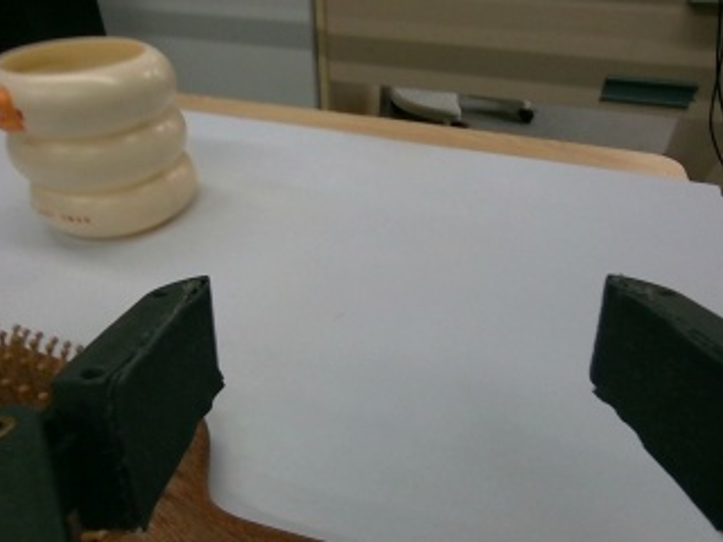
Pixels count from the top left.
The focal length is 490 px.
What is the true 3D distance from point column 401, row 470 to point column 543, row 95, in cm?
About 137.3 centimetres apart.

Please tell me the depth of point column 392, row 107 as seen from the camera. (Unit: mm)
The camera is 2080 millimetres from point column 392, row 107.

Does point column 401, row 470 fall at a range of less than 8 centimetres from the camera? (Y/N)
N

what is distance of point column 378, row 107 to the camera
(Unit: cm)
Roughly 206.7 centimetres from the viewpoint.

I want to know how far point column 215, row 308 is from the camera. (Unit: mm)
Around 258 millimetres.

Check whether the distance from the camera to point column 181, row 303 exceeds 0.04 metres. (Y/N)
Y

